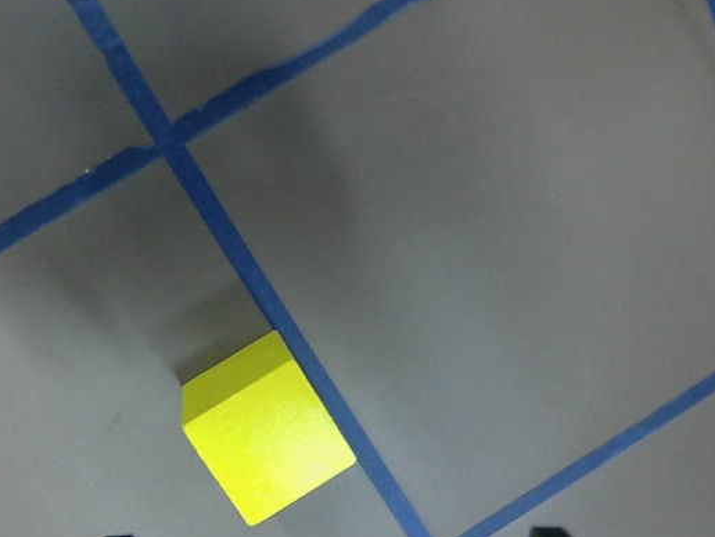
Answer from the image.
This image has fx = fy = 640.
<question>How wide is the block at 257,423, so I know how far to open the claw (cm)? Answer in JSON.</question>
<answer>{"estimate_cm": 4.9}</answer>
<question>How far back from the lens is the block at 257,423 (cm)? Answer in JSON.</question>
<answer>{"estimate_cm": 23.9}</answer>
